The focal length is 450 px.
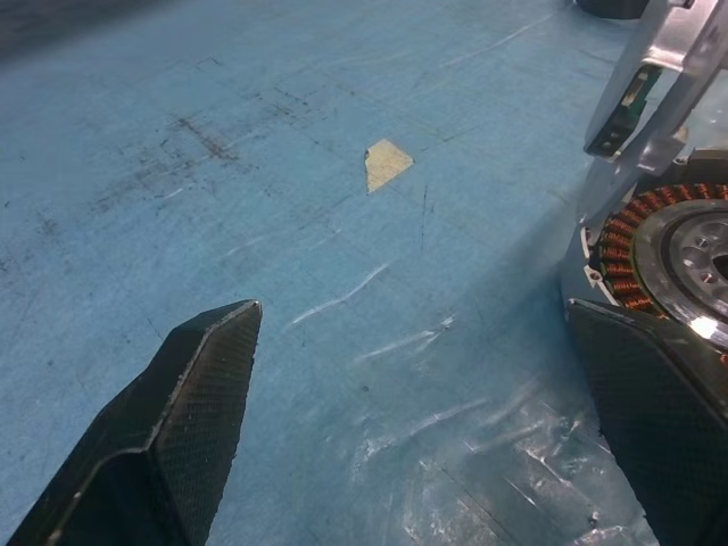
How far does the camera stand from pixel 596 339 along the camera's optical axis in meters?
0.091

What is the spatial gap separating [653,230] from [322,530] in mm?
127

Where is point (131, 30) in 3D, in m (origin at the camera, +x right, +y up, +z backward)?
(-0.171, 0.180, -0.326)

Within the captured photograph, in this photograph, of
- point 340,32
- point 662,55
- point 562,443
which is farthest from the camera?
point 340,32

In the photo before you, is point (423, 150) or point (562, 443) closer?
point (562, 443)

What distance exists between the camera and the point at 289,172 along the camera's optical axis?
0.208 metres

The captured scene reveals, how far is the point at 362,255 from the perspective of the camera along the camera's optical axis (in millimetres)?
173

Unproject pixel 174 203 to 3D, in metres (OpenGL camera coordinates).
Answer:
(-0.085, 0.032, -0.201)

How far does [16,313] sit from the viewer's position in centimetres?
16.9

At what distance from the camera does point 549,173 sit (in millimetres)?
193

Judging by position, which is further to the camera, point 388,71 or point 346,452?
point 388,71

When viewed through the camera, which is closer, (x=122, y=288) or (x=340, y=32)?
(x=122, y=288)

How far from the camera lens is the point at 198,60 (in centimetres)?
28.6

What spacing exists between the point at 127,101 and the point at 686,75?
275mm

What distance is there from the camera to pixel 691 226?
132 mm

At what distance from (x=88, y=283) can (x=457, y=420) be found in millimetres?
149

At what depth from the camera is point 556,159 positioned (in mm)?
198

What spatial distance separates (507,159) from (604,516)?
14.4 centimetres

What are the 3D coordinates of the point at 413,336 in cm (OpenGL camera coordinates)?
(1.6, -2.0, -14.8)

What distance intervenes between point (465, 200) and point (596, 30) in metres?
0.175

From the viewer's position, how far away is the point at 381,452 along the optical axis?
0.125 m

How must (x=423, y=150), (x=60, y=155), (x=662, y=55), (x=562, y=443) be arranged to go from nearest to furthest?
(x=662, y=55) < (x=562, y=443) < (x=423, y=150) < (x=60, y=155)

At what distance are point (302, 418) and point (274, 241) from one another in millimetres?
76
